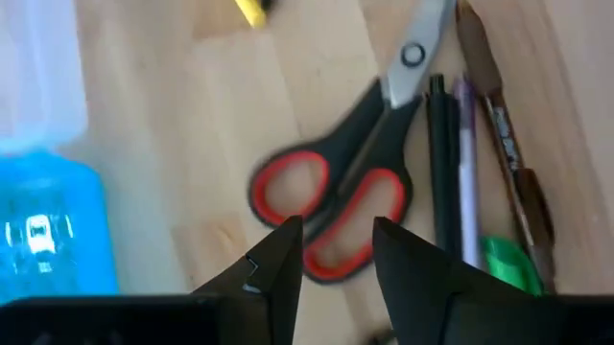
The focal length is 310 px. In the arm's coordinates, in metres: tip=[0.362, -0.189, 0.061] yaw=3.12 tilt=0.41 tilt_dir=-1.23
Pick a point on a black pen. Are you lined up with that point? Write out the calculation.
Black pen: at (443, 164)
Where the gripper would land: (344, 216)
Offset right in the picture ≈ 0.045 m
Offset up in the picture ≈ 0.025 m
Picture right, in the arm's axes = (cos(yaw), sin(yaw)) = (cos(3.12), sin(3.12)) = (-1.000, 0.022)
Picture up, in the arm's axes = (-sin(yaw), cos(yaw)) = (-0.022, -1.000)
Move = offset right × picture right + offset up × picture up = 0.045 × (-1.000, 0.022) + 0.025 × (-0.022, -1.000) = (-0.046, -0.024) m
Target = tip + move = (0.362, -0.189) + (-0.046, -0.024) = (0.316, -0.213) m
Length of the move = √((-0.046)² + (-0.024)²) = 0.052 m
Lined up (within 0.02 m)? 0.052 ≥ 0.02, so no
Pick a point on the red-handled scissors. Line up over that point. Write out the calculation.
Red-handled scissors: at (335, 207)
Where the gripper would land: (344, 216)
Offset right in the picture ≈ -0.005 m
Offset up in the picture ≈ 0.005 m
Picture right, in the arm's axes = (cos(yaw), sin(yaw)) = (cos(3.12), sin(3.12)) = (-1.000, 0.022)
Picture up, in the arm's axes = (-sin(yaw), cos(yaw)) = (-0.022, -1.000)
Move = offset right × picture right + offset up × picture up = -0.005 × (-1.000, 0.022) + 0.005 × (-0.022, -1.000) = (0.005, -0.005) m
Target = tip + move = (0.362, -0.189) + (0.005, -0.005) = (0.367, -0.194) m
Length of the move = √(0.005² + (-0.005)²) = 0.007 m
Lined up before moving (within 0.02 m)? 0.007 < 0.02, so yes
